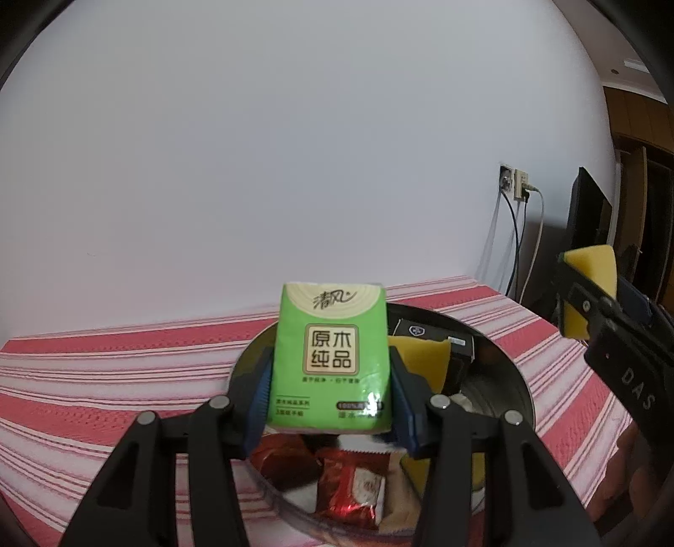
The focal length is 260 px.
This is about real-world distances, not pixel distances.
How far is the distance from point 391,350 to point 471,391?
0.177 m

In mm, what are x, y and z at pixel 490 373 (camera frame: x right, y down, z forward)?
(160, 87, 221)

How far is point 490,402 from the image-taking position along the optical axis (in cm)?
20.8

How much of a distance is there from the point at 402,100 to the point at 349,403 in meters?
0.455

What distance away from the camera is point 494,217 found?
21.25 inches

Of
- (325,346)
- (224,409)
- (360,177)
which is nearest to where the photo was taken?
(224,409)

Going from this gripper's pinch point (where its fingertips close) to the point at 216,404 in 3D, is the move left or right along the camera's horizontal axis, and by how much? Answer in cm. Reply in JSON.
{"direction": "left", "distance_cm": 4.2}

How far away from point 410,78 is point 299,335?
1.525ft

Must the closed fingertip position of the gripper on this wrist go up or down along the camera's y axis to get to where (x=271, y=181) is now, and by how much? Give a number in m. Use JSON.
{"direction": "up", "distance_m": 0.188}

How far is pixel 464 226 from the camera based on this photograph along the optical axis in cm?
51.4

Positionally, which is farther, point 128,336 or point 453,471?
point 128,336

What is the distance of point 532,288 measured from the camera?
2.613ft

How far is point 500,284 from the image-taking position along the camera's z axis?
65.8cm

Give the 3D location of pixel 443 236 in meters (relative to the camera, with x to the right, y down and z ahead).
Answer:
(0.229, -0.109, 0.504)

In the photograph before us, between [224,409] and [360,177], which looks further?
[360,177]

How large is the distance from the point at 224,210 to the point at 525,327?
553mm

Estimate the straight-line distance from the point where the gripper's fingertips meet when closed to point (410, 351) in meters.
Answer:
0.110

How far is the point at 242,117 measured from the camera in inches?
11.13

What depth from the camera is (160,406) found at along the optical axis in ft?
0.720

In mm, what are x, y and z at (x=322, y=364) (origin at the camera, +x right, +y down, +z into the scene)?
(-5, 33, 110)

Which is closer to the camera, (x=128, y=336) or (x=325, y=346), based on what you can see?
(x=325, y=346)

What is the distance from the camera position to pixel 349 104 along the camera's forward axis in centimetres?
32.4

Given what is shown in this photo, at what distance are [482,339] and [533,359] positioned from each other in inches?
6.99

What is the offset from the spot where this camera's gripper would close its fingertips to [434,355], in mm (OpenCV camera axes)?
(88, 25, 80)

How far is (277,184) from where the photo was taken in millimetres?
348

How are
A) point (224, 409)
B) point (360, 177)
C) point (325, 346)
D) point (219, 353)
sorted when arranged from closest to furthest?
point (224, 409)
point (325, 346)
point (219, 353)
point (360, 177)

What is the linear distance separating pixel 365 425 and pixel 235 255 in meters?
0.338
